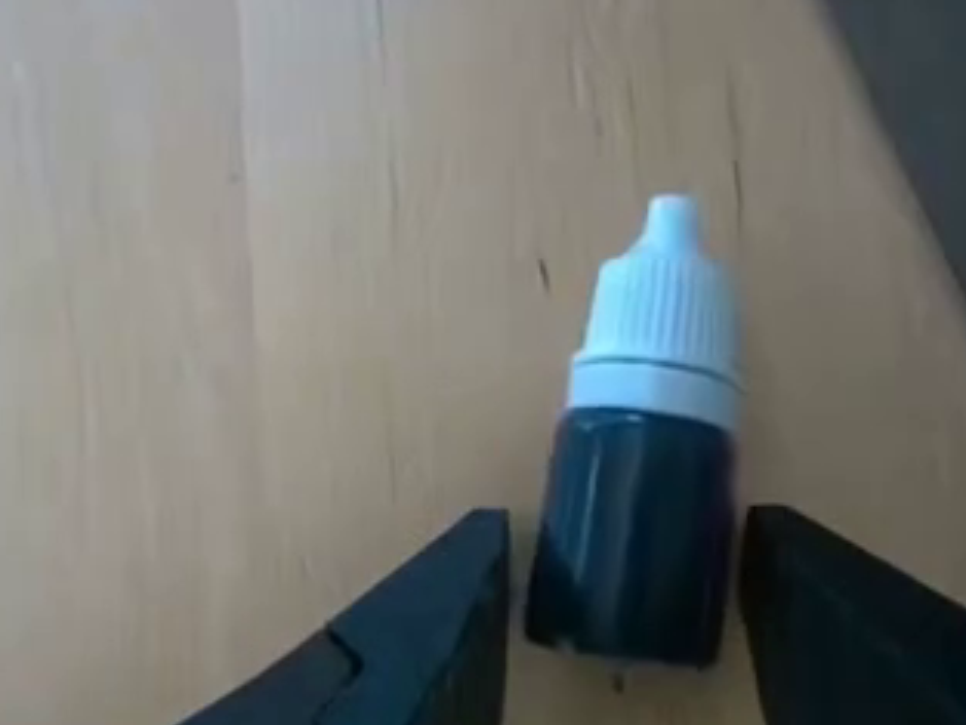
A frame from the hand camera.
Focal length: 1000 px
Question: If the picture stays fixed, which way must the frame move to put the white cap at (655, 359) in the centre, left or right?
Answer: right

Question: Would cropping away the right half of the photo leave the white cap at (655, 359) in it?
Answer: no

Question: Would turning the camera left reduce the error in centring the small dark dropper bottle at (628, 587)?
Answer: no

